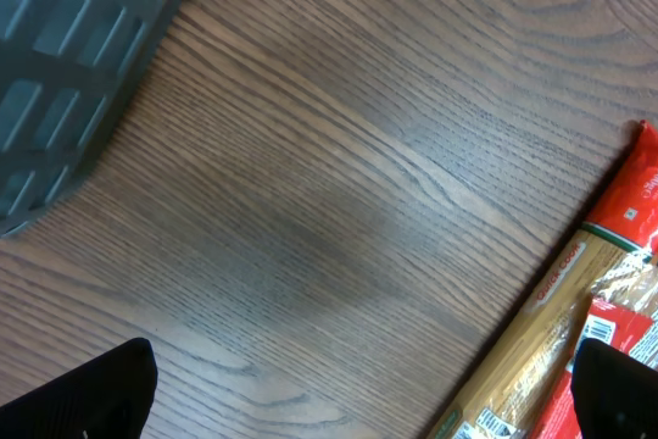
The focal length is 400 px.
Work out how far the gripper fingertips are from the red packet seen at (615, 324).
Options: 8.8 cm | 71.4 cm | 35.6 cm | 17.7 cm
17.7 cm
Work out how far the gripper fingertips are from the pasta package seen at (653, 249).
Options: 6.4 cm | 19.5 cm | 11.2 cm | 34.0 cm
19.5 cm
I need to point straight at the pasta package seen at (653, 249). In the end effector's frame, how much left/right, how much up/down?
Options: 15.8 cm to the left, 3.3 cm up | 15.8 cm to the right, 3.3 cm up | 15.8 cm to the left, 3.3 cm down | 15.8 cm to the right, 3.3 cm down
15.8 cm to the right, 3.3 cm down
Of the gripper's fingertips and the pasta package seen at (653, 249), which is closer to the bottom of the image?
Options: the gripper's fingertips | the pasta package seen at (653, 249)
the gripper's fingertips
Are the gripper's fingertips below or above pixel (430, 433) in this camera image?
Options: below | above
above
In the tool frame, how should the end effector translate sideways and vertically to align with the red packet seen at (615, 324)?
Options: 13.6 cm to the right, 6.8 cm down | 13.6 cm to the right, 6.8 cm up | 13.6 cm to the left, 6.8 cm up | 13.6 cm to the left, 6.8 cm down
13.6 cm to the right, 6.8 cm down
